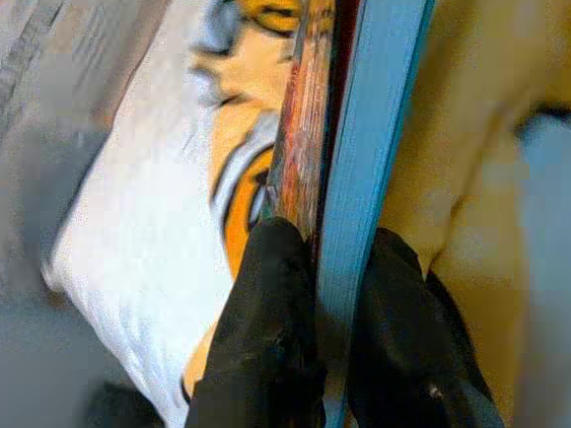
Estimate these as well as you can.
- which of the surface at <21, 205> and the surface at <392, 244> does the camera see from farther away
- the surface at <21, 205>
- Depth of the surface at <71, 152> from the viewer (cm)? A rough figure will do.
- roughly 98 centimetres
- I need the actual distance from the surface at <392, 244> to the surface at <382, 37>, not the on-screen one. (Unit: cm) A rough figure will do.
- roughly 4 centimetres
- how far away is the surface at <27, 98> from the camera in this shot
(Unit: cm) A rough figure will do.
- roughly 106 centimetres
- how far away is the surface at <382, 37> from the camera in this shot
(Unit: cm) A rough figure will do.
- roughly 6 centimetres
